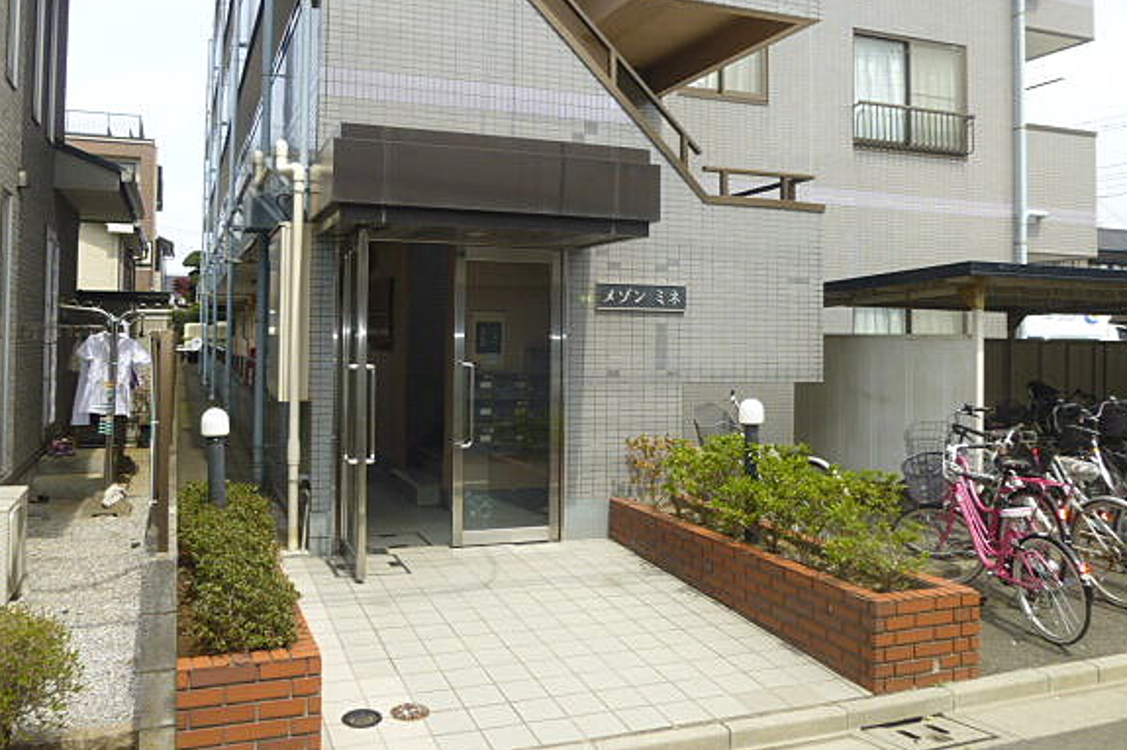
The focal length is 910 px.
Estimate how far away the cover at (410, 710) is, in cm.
374.9
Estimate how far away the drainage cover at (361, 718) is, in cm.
368.4
